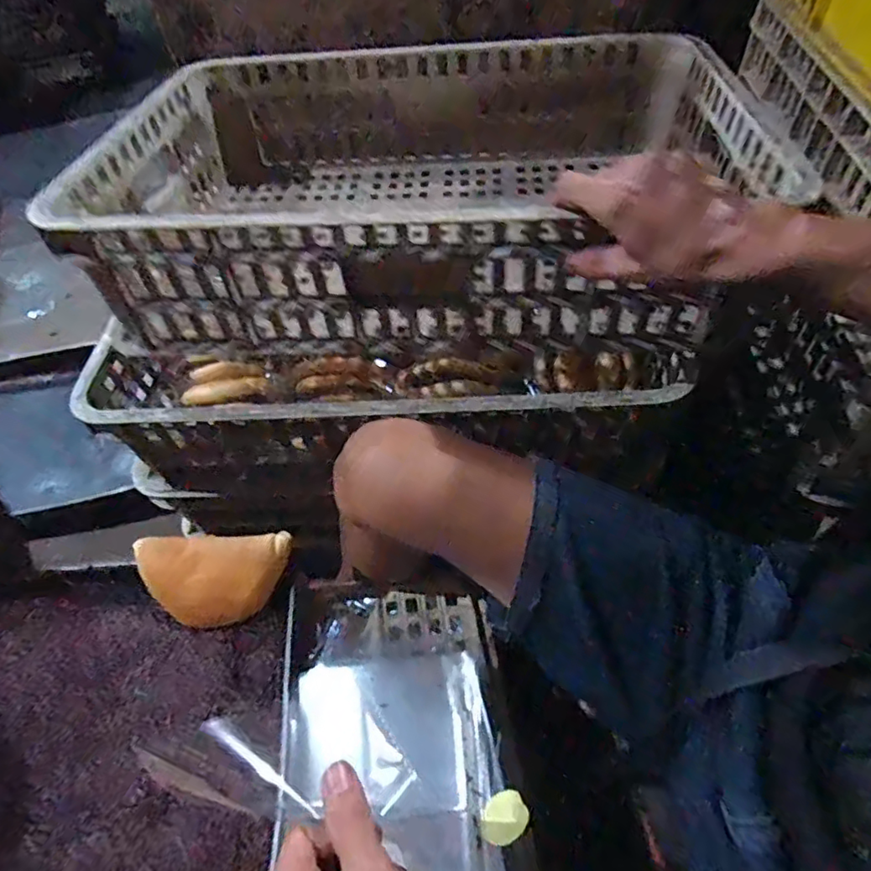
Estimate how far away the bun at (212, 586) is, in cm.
52.4
